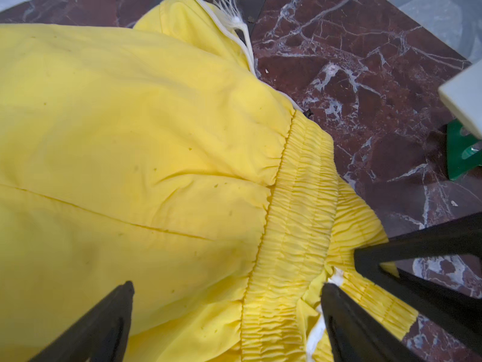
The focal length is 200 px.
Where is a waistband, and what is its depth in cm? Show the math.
Location: (297, 203)
Edges: (264, 233), (328, 247)
Apparent size = sqrt((328 - 264)**2 + (247 - 233)**2) = 66 px
Real size ~ 4.6 cm
Distance = focal length * real size / apparent size = 200 * 4.6 / 66 = 13.9 cm
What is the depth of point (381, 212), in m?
0.212
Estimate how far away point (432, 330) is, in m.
0.181
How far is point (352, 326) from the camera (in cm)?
7.2
